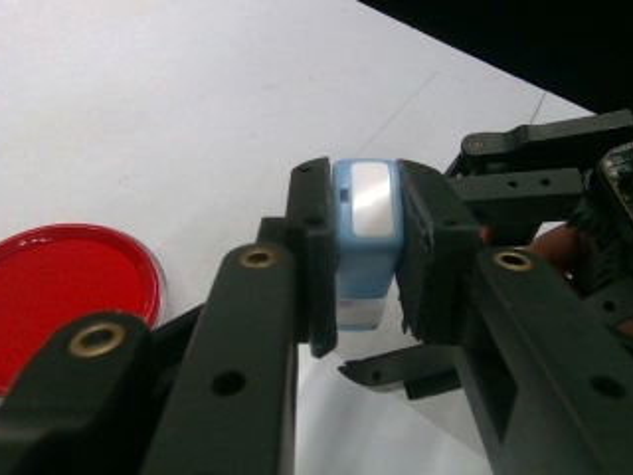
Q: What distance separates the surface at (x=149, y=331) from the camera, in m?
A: 0.064 m
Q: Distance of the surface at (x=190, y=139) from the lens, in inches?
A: 10.5 in
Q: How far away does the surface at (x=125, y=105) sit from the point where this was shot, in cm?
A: 27.5 cm
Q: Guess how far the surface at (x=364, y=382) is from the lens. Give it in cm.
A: 12.5 cm
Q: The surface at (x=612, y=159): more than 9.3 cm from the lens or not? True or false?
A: True
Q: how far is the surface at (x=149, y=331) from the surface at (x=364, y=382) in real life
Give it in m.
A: 0.078 m
